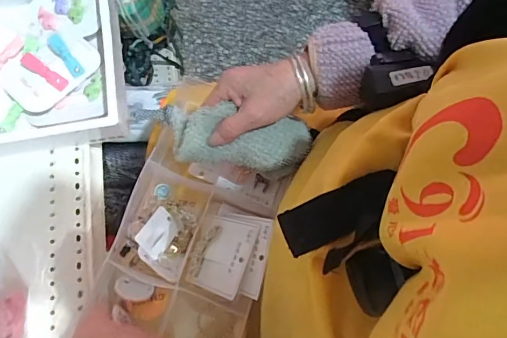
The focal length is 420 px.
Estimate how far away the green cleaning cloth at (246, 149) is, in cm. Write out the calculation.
Edges: (164, 118), (312, 141)
True size ~ 15.3 cm
Size in pixels = sqrt((312 - 164)**2 + (141 - 118)**2) = 150 px
Distance from the camera = focal length * true size / size in pixels = 420 * 15.3 / 150 = 42.8 cm
